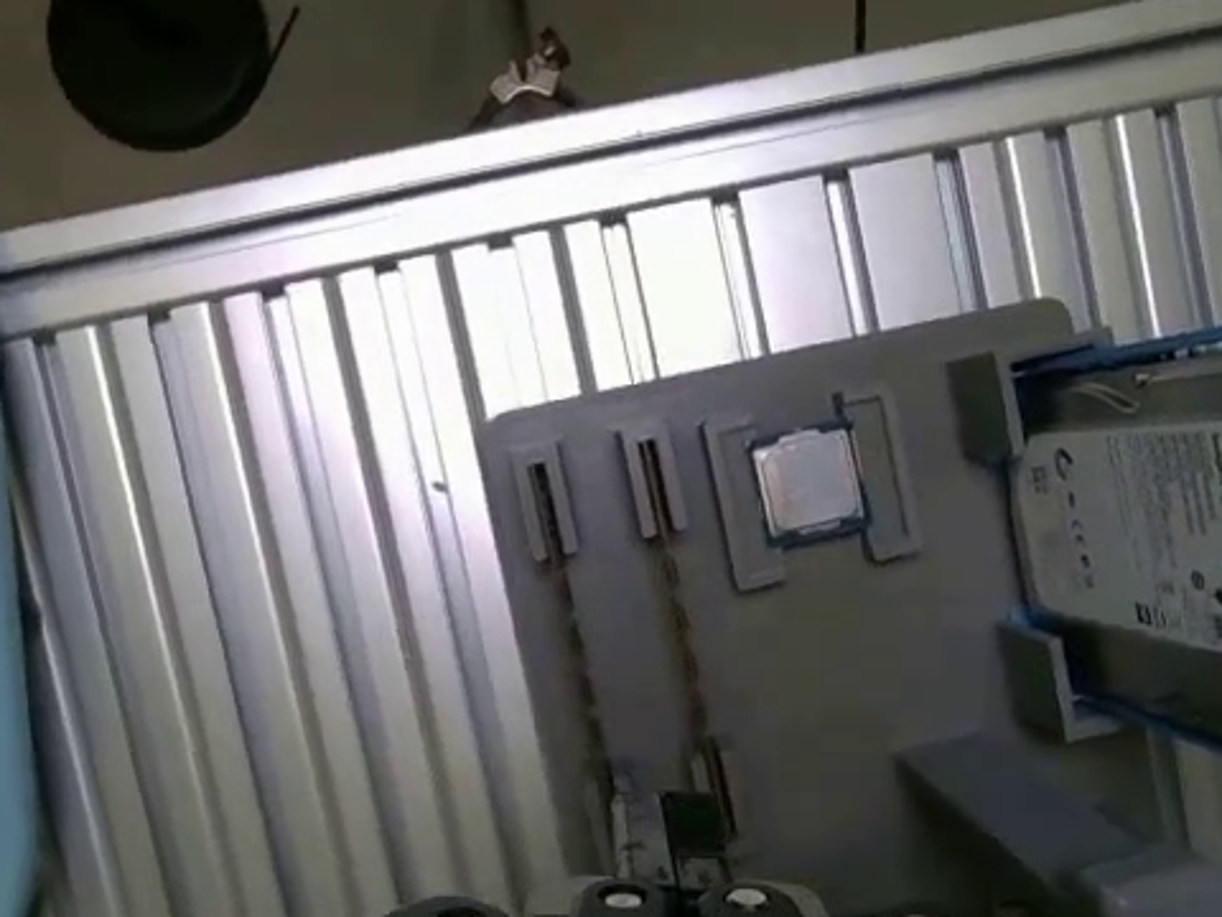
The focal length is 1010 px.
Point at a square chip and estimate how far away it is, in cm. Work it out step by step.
Location: (803, 482)
Endpoints: (798, 431), (818, 533)
Apparent span = √((818 − 798)² + (533 − 431)²) = 104 px
Actual span ≈ 3.5 cm
Depth = focal length × actual span ÷ apparent span = 1010 × 3.5 ÷ 104 = 34.0 cm
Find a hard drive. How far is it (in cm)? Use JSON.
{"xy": [1187, 546], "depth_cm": 25.4}
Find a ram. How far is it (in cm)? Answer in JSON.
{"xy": [688, 655], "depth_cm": 34.4}
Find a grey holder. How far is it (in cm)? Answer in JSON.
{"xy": [882, 635], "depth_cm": 34.8}
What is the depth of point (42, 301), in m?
0.340
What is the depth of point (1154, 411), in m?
0.255
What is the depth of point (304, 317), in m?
0.344
